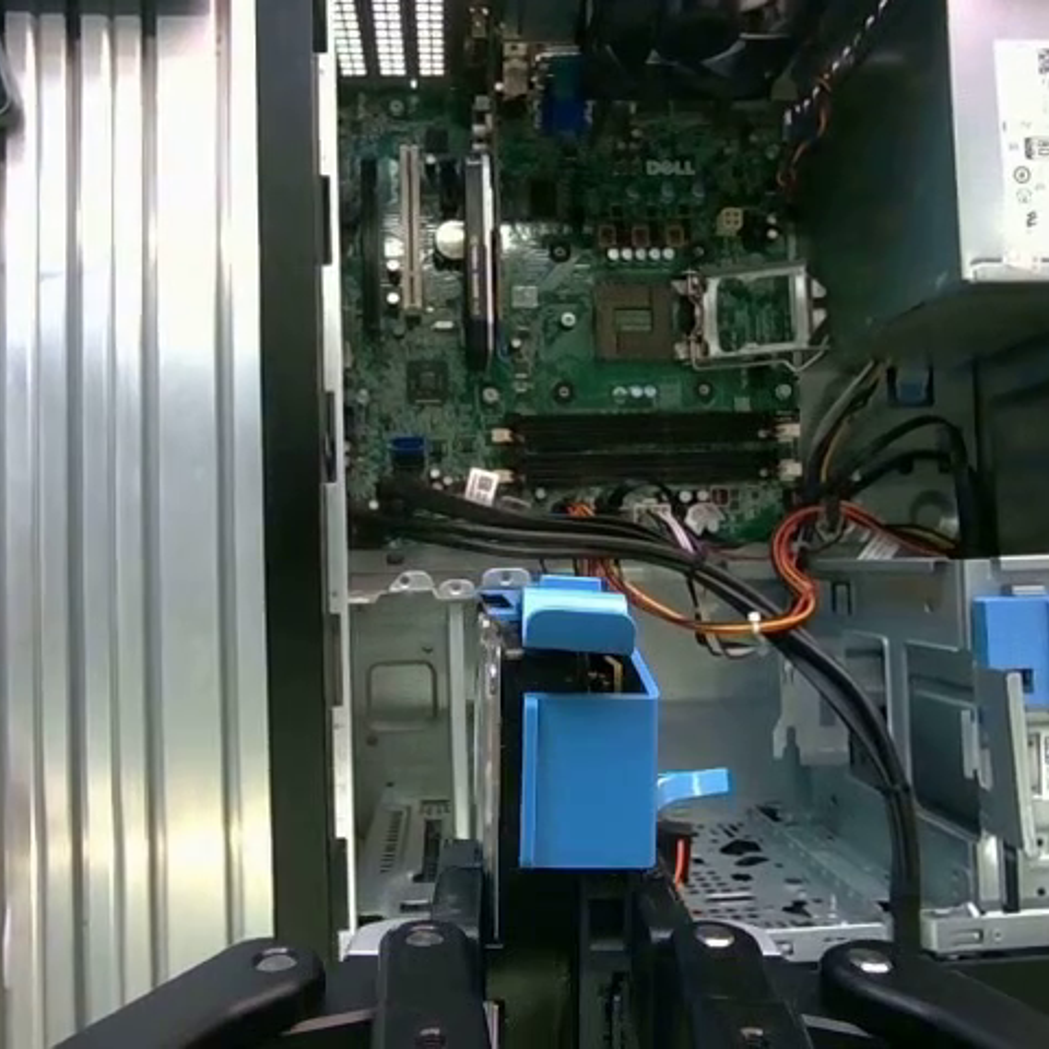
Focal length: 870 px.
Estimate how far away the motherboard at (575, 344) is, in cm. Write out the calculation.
Physical size ≈ 21.0 cm
Edges: (575, 99), (575, 499)
Size in the image = 499 - 99 = 400 px
Distance = focal length · physical size / size in the image = 870 · 21.0 / 400 = 45.7 cm
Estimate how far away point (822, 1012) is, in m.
0.105
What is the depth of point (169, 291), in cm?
46.1
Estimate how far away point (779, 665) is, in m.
0.415
